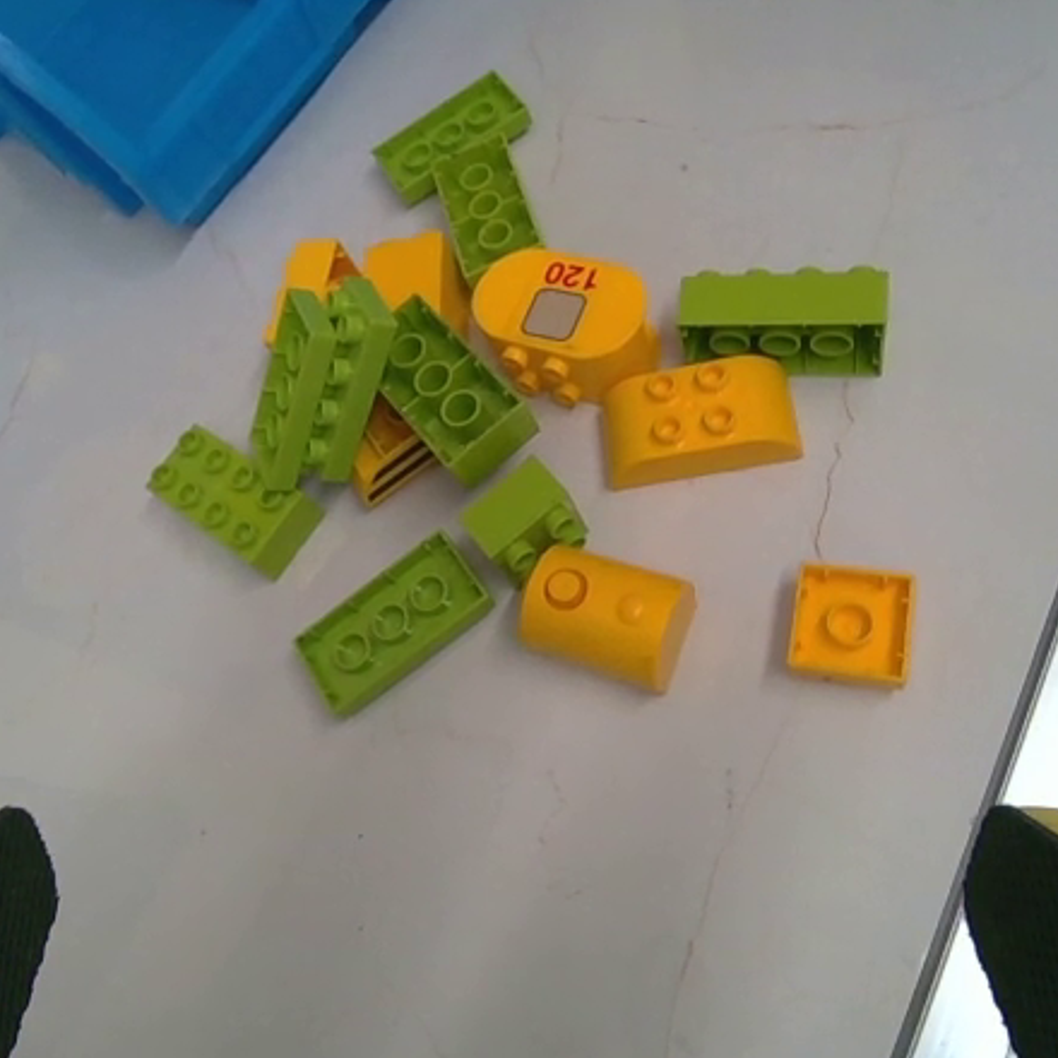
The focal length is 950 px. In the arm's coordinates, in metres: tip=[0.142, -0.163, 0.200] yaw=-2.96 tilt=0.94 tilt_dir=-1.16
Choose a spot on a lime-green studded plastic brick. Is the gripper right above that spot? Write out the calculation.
Lime-green studded plastic brick: pixel (426, 597)
Going straight down, the gripper lands at: (716, 927)
Offset right in the image ≈ -0.083 m
Offset up in the image ≈ 0.102 m
Image right, in the arm's axes = (cos(yaw), sin(yaw)) = (cos(-2.96), sin(-2.96)) = (-0.984, -0.181)
Image up, in the arm's axes = (-sin(yaw), cos(yaw)) = (0.181, -0.984)
Move = offset right × image right + offset up × image up = -0.083 × (-0.984, -0.181) + 0.102 × (0.181, -0.984) = (0.100, -0.085) m
New position = tip + move = (0.142, -0.163) + (0.100, -0.085) = (0.242, -0.248) m
Length of the move = √(0.100² + (-0.085)²) = 0.131 m
Lined up (within 0.02 m)? 0.131 ≥ 0.02, so no
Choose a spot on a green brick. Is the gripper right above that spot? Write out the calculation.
Green brick: pixel (479, 111)
Going straight down, the gripper lands at: (716, 927)
Offset right in the image ≈ -0.064 m
Offset up in the image ≈ 0.318 m
Image right, in the arm's axes = (cos(yaw), sin(yaw)) = (cos(-2.96), sin(-2.96)) = (-0.984, -0.181)
Image up, in the arm's axes = (-sin(yaw), cos(yaw)) = (0.181, -0.984)
Move = offset right × image right + offset up × image up = -0.064 × (-0.984, -0.181) + 0.318 × (0.181, -0.984) = (0.121, -0.301) m
New position = tip + move = (0.142, -0.163) + (0.121, -0.301) = (0.263, -0.464) m
Length of the move = √(0.121² + (-0.301)²) = 0.324 m
Lined up (within 0.02 m)? 0.324 ≥ 0.02, so no
